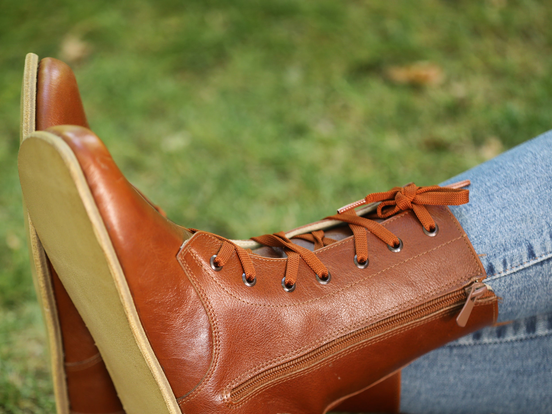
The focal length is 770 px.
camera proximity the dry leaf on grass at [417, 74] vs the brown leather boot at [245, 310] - the brown leather boot
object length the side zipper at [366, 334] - 7 in
